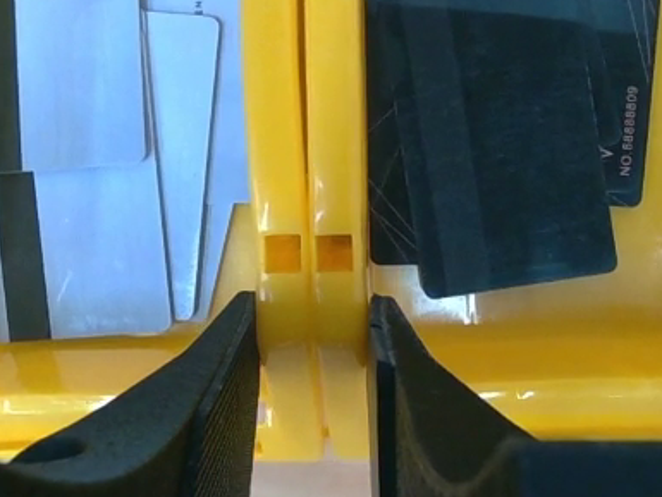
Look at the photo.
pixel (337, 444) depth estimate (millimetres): 155
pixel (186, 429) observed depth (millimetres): 83
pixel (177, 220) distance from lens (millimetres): 207
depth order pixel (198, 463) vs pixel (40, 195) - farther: pixel (40, 195)
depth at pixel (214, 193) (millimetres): 206
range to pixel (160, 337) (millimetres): 209
